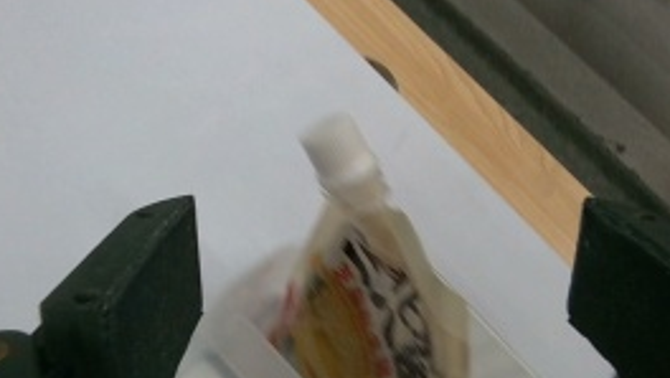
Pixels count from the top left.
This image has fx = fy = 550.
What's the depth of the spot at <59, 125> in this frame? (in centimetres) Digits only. 30.6
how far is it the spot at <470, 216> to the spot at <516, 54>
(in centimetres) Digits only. 117.7
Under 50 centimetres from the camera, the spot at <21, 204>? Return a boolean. true
